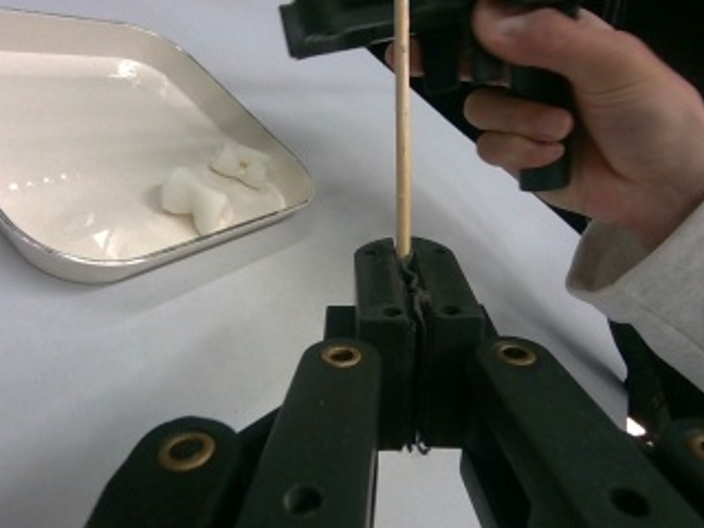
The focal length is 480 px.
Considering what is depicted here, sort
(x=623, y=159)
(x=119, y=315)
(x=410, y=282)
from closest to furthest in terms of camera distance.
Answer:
(x=410, y=282) < (x=119, y=315) < (x=623, y=159)

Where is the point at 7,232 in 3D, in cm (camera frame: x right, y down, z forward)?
(-10.9, -1.0, 15.0)

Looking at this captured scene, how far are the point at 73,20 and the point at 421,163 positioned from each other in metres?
0.268

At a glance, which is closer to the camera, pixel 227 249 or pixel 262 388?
pixel 262 388

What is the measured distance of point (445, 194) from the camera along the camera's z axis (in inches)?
15.63

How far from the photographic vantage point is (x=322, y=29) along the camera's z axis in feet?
0.591

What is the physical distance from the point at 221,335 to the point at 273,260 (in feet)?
0.183

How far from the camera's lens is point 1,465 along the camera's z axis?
0.122m

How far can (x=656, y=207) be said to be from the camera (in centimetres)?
22.3

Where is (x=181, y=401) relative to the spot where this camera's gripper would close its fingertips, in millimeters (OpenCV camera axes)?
(-67, 38, 45)

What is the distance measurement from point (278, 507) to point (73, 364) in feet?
0.421

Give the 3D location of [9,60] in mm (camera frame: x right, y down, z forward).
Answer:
(-161, -96, 224)

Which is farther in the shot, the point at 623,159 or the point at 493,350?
the point at 623,159

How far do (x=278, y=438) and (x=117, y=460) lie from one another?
0.345 feet

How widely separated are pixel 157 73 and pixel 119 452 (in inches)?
8.90

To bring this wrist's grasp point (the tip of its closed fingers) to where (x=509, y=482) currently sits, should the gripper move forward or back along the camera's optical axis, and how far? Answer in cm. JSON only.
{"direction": "back", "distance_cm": 4.6}

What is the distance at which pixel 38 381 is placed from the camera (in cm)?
13.9

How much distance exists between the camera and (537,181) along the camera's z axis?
0.760 ft

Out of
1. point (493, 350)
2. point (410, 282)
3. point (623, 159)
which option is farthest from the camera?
point (623, 159)

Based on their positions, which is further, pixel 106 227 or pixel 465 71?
pixel 465 71

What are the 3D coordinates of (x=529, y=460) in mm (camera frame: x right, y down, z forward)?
(21, 23, 56)

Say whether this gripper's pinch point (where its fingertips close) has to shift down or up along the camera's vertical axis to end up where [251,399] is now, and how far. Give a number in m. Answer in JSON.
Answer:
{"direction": "down", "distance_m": 0.041}

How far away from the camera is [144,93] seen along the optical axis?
0.263 meters

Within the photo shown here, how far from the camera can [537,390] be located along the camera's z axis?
0.213 ft

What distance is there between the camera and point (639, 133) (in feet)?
0.656

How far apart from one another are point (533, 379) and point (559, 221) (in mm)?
501

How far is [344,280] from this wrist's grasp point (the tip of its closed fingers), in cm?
13.5
